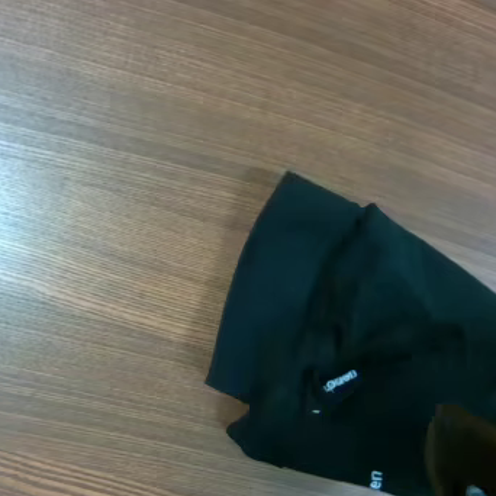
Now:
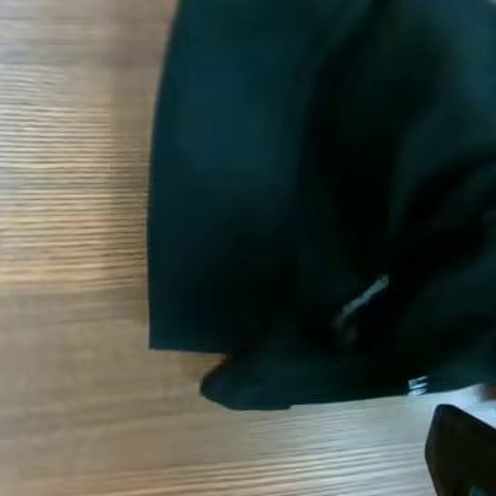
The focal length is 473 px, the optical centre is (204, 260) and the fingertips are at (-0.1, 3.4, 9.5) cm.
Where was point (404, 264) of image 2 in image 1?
[364, 365]
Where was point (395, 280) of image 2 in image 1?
[361, 377]
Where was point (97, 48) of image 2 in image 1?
[221, 217]
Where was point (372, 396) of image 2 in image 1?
[344, 479]
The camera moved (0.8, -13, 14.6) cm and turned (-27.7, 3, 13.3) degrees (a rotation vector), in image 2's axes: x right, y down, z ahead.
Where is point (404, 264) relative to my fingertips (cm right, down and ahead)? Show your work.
In image 1: (364, 365)
Lens distortion: small
With the camera's turn undone = (364, 365) rotated by (27.7, -3, -13.3) degrees = (334, 96)
Shift in y = 96 − 264 = -168 px
Pixels from centre = 96 − 260 = -164 px
Depth = (focal length × move down − pixels from centre × move ahead) / shift = (473 × (-13) − (-164) × 14.6) / (-168) = (-6149 − (-2394.4)) / (-168) = -3754.6 / (-168) = 22.3 cm
Right of the camera = (x − centre x) × depth / focal length = (404 − 204) × 22.3 / 473 = 9.4 cm
Down from the camera = (y − centre y) × depth / focal length = (264 − 260) × 22.3 / 473 = 0.2 cm
Offset = (right, down, depth) − fingertips = (9.4, 0.2, 22.3) − (-0.1, 3.4, 9.5) = (9.5, -3.2, 12.8) cm
Would closing now pinch that exact spot? no
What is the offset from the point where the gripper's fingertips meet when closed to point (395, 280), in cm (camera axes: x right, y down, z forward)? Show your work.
In image 1: (361, 377)
Lens distortion: small
With the camera's turn undone = (361, 377) rotated by (27.7, -3, -13.3) degrees = (332, 109)
Shift in y = 109 − 280 = -171 px
Pixels from centre = 109 − 260 = -151 px
Depth = (focal length × move down − pixels from centre × move ahead) / shift = (473 × (-13) − (-151) × 14.6) / (-171) = (-6149 − (-2204.6)) / (-171) = -3944.4 / (-171) = 23.1 cm
Right of the camera = (x − centre x) × depth / focal length = (395 − 204) × 23.1 / 473 = 9.3 cm
Down from the camera = (y − centre y) × depth / focal length = (280 − 260) × 23.1 / 473 = 1.0 cm
Offset = (right, down, depth) − fingertips = (9.3, 1.0, 23.1) − (-0.1, 3.4, 9.5) = (9.4, -2.4, 13.6) cm
Would closing now pinch that exact spot? no
